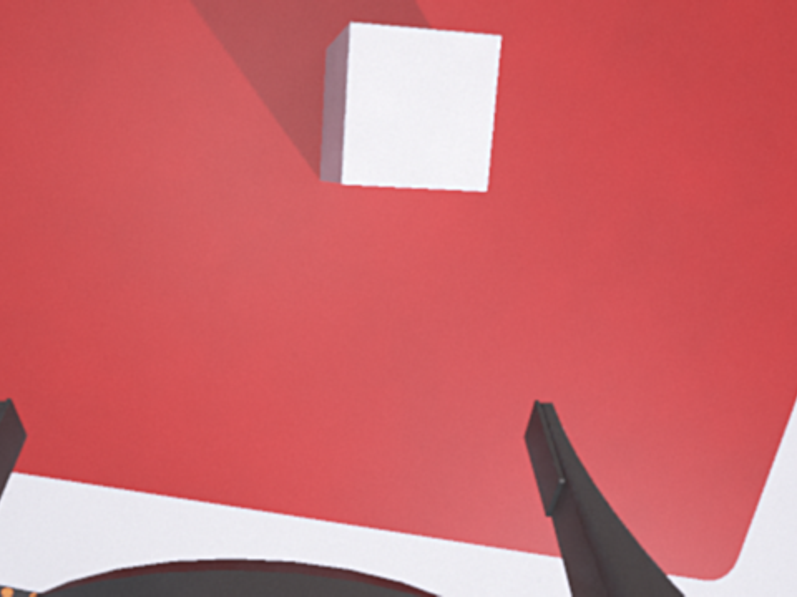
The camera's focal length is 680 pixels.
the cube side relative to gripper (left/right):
right
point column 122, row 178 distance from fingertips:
15.5 cm
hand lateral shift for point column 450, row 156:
right 5.2 cm
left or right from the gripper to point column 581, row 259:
right
